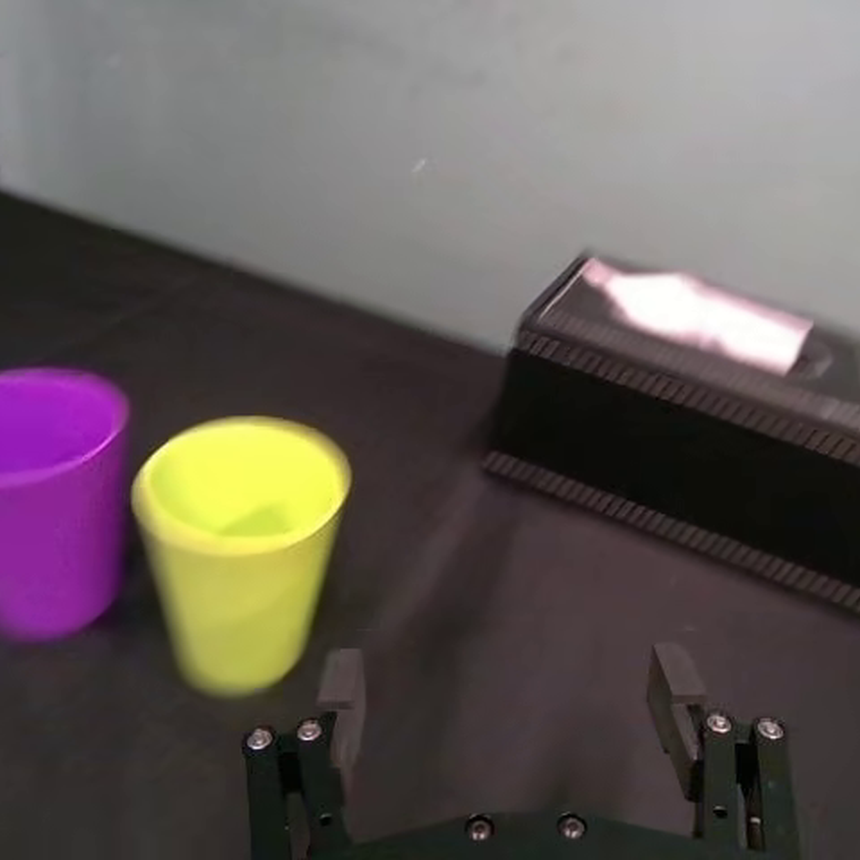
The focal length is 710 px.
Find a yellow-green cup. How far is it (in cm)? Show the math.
Position in the image: (237, 500)
Edges: (187, 678), (260, 418)
Apparent size = √((260 − 187)² + (678 − 418)²) = 270 px
True size ≈ 10.0 cm
Distance from the camera = focal length × true size / apparent size = 710 × 10.0 / 270 = 26.3 cm
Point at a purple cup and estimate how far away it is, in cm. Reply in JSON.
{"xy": [11, 457], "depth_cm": 26.4}
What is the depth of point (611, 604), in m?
0.326
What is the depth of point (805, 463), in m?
0.316
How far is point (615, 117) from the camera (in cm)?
65.3
